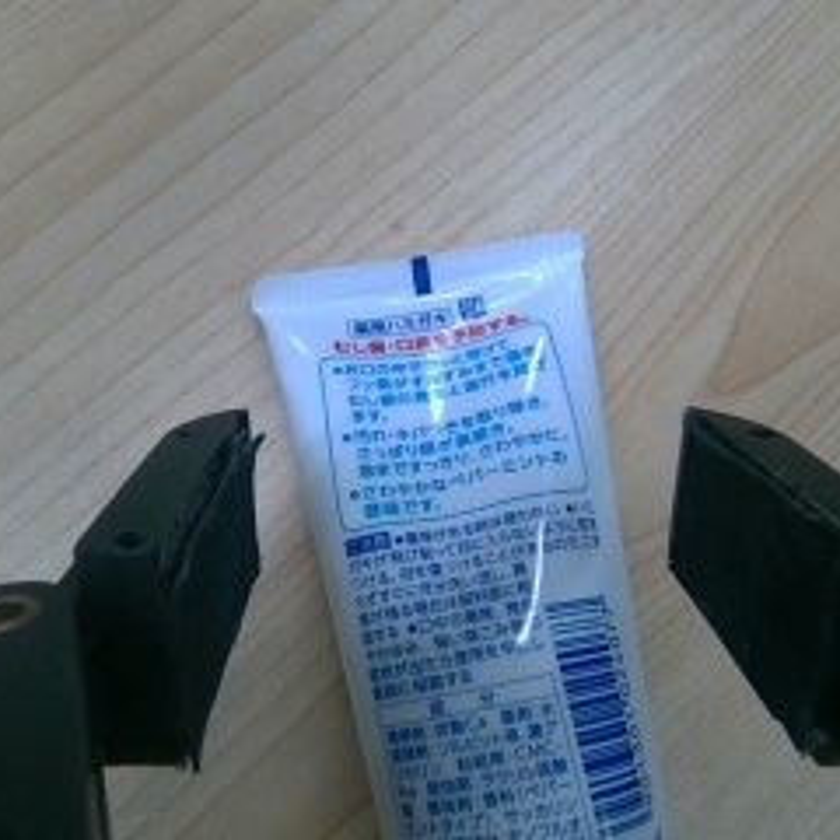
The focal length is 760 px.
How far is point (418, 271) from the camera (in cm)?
14.1
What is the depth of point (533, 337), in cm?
13.4
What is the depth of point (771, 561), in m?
0.078
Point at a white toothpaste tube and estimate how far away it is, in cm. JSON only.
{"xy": [463, 526], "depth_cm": 12.2}
